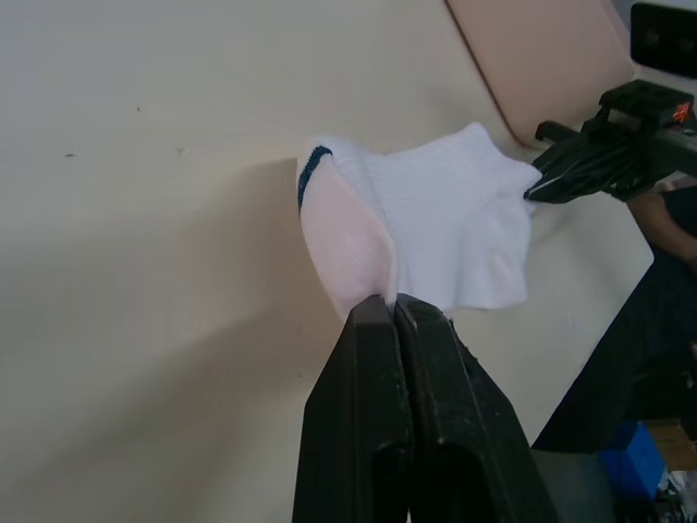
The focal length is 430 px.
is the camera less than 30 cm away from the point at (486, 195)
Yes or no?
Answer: Yes
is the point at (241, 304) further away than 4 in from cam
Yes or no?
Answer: Yes
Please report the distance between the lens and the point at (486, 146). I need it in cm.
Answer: The point at (486, 146) sits about 20.8 cm away.
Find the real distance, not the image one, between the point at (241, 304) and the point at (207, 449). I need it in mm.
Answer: About 48 mm, straight-line.
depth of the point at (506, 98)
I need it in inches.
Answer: It's roughly 14.2 in from the lens.
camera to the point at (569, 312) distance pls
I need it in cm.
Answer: The point at (569, 312) sits about 34.2 cm away.
